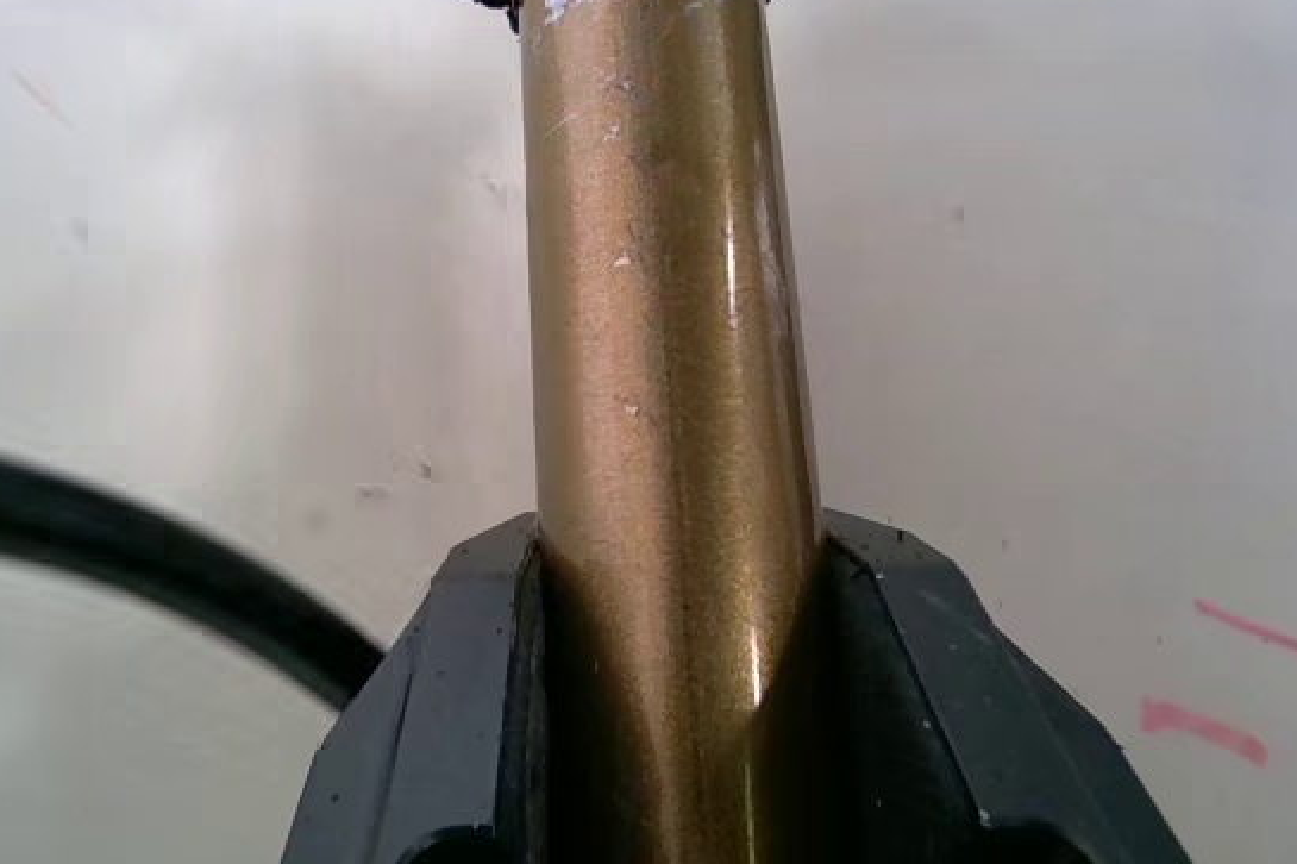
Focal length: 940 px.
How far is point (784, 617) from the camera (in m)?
0.077
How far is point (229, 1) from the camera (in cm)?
17.5
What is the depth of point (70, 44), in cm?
16.5
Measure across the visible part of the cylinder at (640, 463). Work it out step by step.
Real size ≈ 2.5 cm
Endpoints: (538, 474), (810, 446)
Apparent size = √((810 − 538)² + (474 − 446)²) = 273 px
